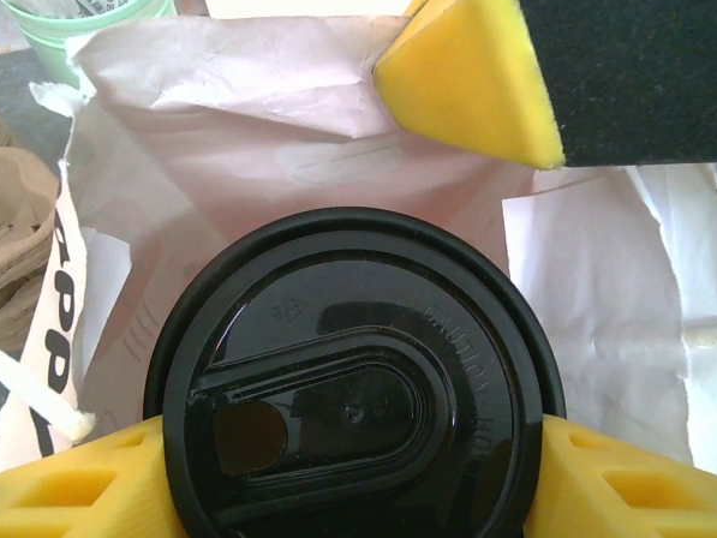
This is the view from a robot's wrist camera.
From the camera, how far is the spot at (637,90)? Answer in centimeters. Answer in JSON.
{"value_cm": 7.1}
what depth is the takeout coffee located at (347,353) at
Answer in centimeters. Answer in JSON.
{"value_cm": 8.9}
distance from the spot at (41,249) to the takeout coffee located at (347,353)? Answer in centimeters. Answer in JSON.
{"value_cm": 25.7}
How far off is the spot at (478,399) from whoever took this picture? Answer in centimeters. Answer in JSON.
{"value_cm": 8.8}
How far apart are the spot at (157,42) and the spot at (478,399) in real space, point to point? Answer in centimeters. Answer in JSON.
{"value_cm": 9.2}
I'm trying to figure out if the spot at (620,527) or the spot at (157,42) is closer to the camera. Which? Answer in JSON.
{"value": "spot at (620,527)"}
